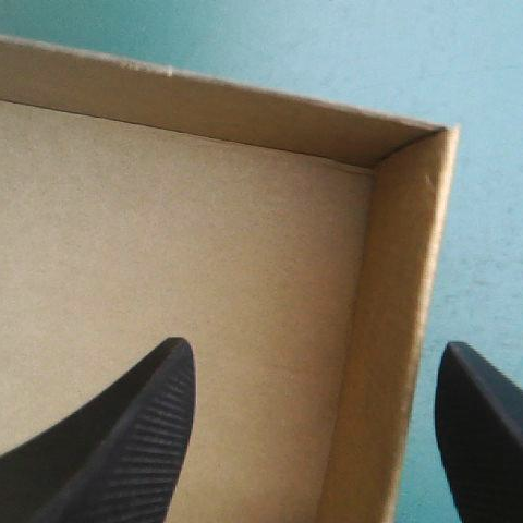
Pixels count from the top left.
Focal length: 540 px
If I want the fingers aimed exactly at the box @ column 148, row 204, how do I shift them without going forward (centimetres)? Leave out the unit. Count right and up as positive.
-7.1, 0.5

How far forward along the approach axis does the box sit relative to the gripper's fingertips (centimetres)? Leave out the unit.
11.6

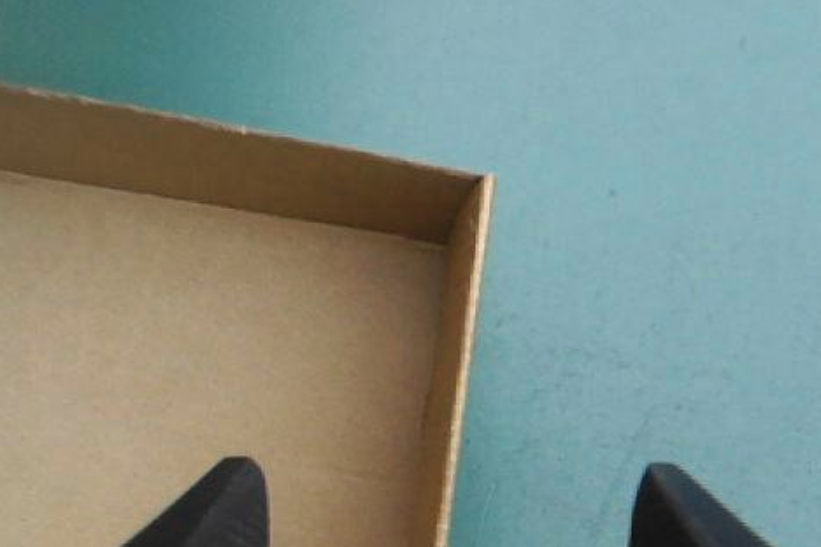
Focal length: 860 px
How far forward along the approach axis does the box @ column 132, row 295 sit relative to the gripper's fingertips (centimetres)? Leave out the unit.
20.1

